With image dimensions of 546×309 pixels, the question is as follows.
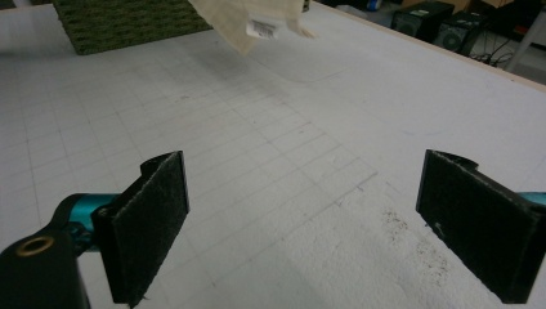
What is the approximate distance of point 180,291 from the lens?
0.489 feet

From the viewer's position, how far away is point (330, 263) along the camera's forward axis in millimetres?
163

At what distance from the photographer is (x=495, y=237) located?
65mm

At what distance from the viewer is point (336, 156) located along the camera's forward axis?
23.0 centimetres

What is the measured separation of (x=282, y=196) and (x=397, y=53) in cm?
30.1

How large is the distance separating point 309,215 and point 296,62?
23.0 cm

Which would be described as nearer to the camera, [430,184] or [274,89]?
[430,184]

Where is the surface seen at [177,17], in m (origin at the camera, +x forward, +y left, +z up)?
(0.392, 0.134, 0.193)

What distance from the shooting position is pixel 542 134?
0.260m

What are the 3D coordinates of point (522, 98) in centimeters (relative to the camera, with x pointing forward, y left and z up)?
(30.6, -27.4, 6.1)

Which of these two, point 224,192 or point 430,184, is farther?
point 224,192

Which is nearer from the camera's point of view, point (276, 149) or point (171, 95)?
point (276, 149)

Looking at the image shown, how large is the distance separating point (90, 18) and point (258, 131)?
10.56 inches

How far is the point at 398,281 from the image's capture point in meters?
0.157

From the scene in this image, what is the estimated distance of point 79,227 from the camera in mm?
72

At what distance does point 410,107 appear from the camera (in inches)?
11.27

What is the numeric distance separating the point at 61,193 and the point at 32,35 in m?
0.347

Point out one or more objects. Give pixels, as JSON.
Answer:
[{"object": "label", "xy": [262, 31]}]
